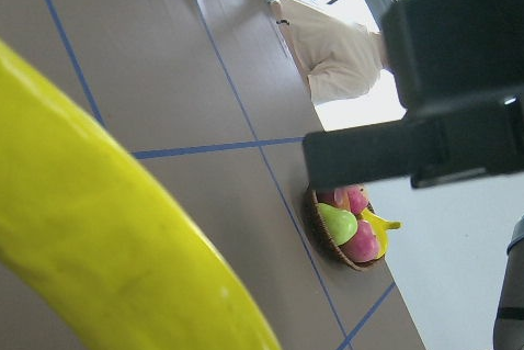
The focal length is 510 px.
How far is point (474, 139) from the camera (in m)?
0.192
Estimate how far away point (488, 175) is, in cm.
19.7
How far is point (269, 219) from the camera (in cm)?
87.1
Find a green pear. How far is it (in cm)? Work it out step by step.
Position in the image: (340, 222)
Edge pixels: (325, 225), (351, 213)
Span in the image = √((351 − 325)² + (225 − 213)²) = 29 px
Actual span ≈ 5.2 cm
Distance = focal length × actual span / span in the image = 510 × 5.2 / 29 = 91.4 cm
